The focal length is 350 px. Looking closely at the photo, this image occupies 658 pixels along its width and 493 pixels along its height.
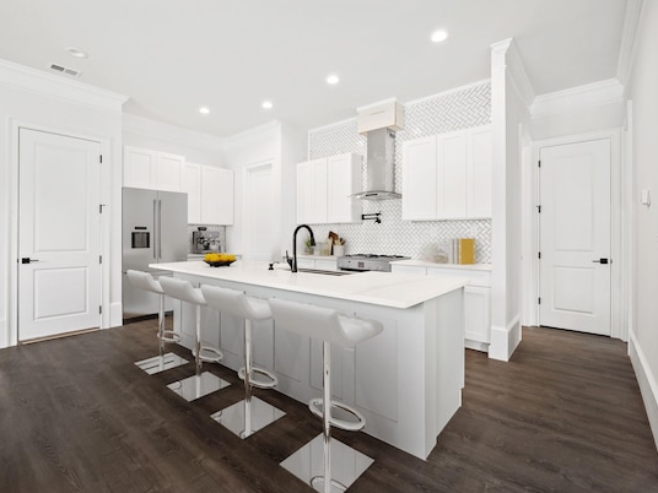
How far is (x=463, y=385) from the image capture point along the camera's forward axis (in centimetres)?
251

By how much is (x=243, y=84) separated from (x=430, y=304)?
344 centimetres

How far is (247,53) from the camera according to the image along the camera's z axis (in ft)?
11.1

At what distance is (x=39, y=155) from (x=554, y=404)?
5312mm

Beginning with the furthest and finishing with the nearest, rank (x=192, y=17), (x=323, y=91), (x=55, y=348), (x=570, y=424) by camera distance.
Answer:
(x=323, y=91) > (x=55, y=348) > (x=192, y=17) > (x=570, y=424)

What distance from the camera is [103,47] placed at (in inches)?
124

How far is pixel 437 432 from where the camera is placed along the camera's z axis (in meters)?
2.02

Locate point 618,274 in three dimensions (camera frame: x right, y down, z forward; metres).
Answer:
(3.23, 0.31, 4.13)

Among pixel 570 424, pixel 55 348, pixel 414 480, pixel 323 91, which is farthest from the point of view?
pixel 323 91

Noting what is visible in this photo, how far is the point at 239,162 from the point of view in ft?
20.1

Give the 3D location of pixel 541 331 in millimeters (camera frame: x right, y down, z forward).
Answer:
(2562, 1033, 4390)

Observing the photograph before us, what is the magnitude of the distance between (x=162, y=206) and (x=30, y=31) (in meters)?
2.39

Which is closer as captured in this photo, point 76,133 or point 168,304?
point 76,133

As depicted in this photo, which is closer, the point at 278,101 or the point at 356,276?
the point at 356,276

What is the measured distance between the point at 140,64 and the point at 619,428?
4.90 m

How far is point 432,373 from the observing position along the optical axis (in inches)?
74.4

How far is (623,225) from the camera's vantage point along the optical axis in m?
4.07

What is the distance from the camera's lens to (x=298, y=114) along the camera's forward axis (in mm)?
5066

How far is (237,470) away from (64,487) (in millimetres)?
787

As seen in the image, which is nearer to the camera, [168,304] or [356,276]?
[356,276]

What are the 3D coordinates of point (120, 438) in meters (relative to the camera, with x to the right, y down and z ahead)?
(-1.20, 1.10, 1.92)

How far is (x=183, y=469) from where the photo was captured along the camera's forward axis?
1.69 m

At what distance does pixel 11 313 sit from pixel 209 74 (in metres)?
3.32
